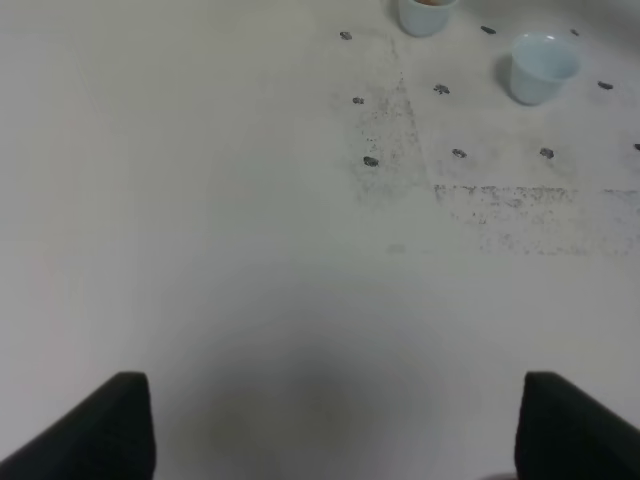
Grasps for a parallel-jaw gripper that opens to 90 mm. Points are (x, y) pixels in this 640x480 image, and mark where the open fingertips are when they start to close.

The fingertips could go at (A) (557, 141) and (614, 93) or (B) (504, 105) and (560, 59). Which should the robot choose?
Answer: B

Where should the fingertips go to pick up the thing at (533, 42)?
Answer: [[489, 61], [578, 101]]

